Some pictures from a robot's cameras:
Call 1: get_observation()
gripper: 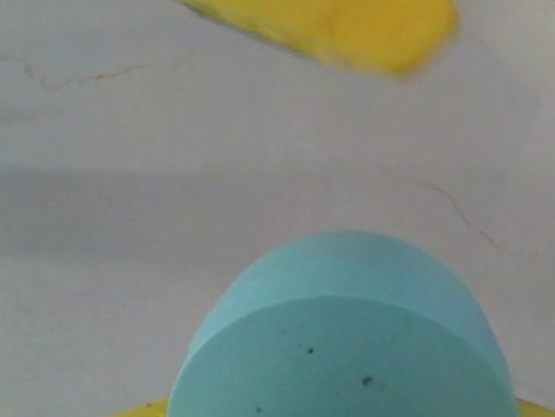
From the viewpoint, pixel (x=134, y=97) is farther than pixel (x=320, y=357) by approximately 45.7 cm.
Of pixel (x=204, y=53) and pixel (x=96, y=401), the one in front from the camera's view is pixel (x=96, y=401).
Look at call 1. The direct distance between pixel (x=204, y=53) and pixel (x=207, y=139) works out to 11.3 cm.
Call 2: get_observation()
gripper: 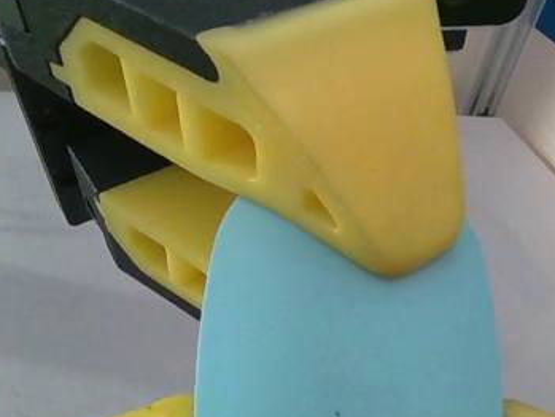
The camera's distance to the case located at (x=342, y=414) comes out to 7.6 cm.
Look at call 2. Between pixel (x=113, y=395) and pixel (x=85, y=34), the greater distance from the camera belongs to pixel (x=113, y=395).
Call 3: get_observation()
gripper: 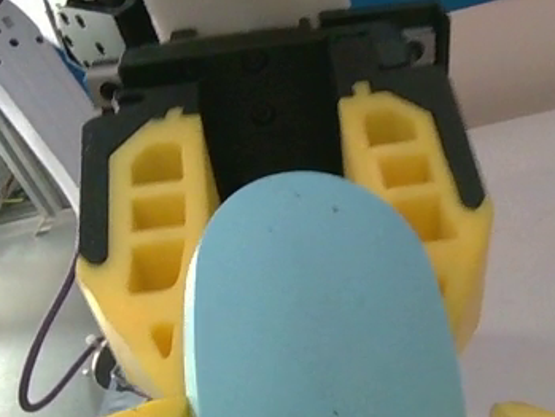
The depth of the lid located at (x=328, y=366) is 7.8 cm.
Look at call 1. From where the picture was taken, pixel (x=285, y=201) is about 45.9 cm away.
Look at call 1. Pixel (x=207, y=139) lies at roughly 49.5 cm from the camera.
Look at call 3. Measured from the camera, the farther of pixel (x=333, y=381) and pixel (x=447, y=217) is pixel (x=447, y=217).
